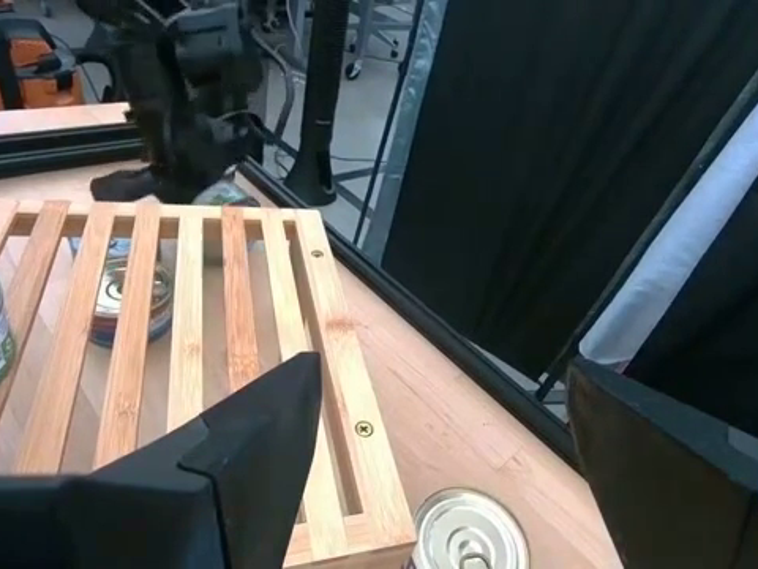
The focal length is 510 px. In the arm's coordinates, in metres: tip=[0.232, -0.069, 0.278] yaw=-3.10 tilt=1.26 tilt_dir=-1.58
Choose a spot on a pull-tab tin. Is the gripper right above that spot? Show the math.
Pull-tab tin: at (471, 530)
Spot straight below the gripper: below the image
Gap right in the image: about 0.075 m
Gap up in the image: about 0.095 m
Image right, in the arm's axes = (cos(yaw), sin(yaw)) = (cos(-3.10), sin(-3.10)) = (-0.999, -0.042)
Image up, in the arm's axes = (-sin(yaw), cos(yaw)) = (0.042, -0.999)
Move = gap right * image right + gap up * image up = 0.075 * (-0.999, -0.042) + 0.095 * (0.042, -0.999) = (-0.071, -0.098) m
Target = tip + move = (0.232, -0.069) + (-0.071, -0.098) = (0.161, -0.167) m
Length of the move = sqrt((-0.071)^2 + (-0.098)^2) = 0.121 m
Lined up (within 0.02 m)? 0.121 >= 0.02, so no
